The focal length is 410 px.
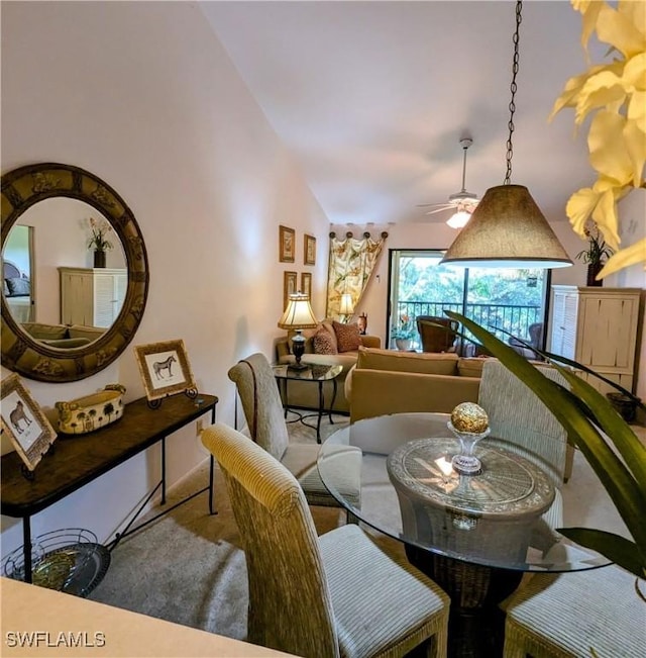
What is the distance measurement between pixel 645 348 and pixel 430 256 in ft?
9.87

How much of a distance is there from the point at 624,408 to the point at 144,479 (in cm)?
437

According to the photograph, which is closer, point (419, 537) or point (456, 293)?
point (419, 537)

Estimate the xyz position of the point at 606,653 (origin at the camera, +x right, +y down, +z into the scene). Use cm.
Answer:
(73, 83, 105)

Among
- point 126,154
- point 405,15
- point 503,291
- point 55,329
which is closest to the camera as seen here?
point 55,329

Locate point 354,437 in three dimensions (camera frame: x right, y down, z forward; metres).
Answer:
(0.18, 0.61, 2.32)

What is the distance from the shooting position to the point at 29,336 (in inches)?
65.7

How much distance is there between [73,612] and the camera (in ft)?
1.98

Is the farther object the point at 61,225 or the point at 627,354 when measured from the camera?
the point at 627,354

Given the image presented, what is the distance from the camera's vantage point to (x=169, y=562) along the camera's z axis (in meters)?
1.97

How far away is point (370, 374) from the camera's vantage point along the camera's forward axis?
3.02m

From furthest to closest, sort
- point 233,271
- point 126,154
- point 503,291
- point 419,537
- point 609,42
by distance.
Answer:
point 503,291, point 233,271, point 126,154, point 419,537, point 609,42

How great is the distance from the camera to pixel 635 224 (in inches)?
178

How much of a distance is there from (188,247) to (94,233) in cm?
76

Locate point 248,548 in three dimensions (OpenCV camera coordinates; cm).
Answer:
(-22, 64, 119)

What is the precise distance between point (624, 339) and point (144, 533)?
4825 millimetres

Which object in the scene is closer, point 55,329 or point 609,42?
point 609,42

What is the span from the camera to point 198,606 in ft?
5.61

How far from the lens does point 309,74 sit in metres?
3.20

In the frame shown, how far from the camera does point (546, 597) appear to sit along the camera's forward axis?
121 centimetres

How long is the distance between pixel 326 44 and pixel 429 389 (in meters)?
2.54

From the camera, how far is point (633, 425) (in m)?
4.05

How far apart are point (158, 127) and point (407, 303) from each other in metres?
4.83
